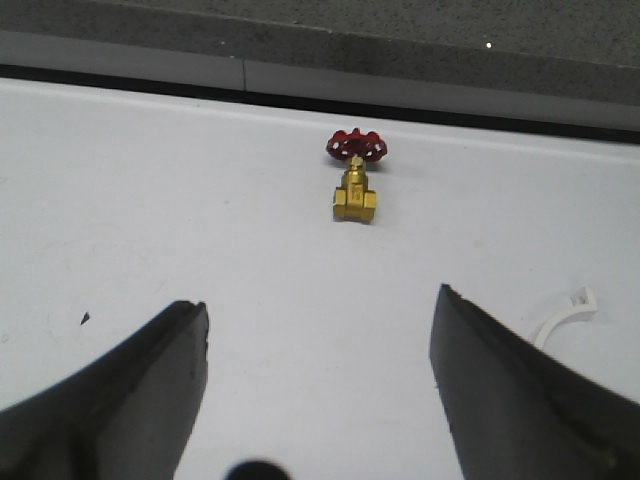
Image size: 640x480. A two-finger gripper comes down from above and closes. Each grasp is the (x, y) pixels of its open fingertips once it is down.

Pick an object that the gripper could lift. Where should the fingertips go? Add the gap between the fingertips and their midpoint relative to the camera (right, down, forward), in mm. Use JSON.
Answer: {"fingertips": [[540, 303], [576, 339]], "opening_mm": 34, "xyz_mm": [180, 78, 375]}

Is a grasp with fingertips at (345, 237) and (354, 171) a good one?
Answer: No

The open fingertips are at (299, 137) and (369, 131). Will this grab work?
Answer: No

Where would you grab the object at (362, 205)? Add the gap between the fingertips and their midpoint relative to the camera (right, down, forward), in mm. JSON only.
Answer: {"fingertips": [[317, 183], [383, 184]], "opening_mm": 56, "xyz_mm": [25, -29, 413]}

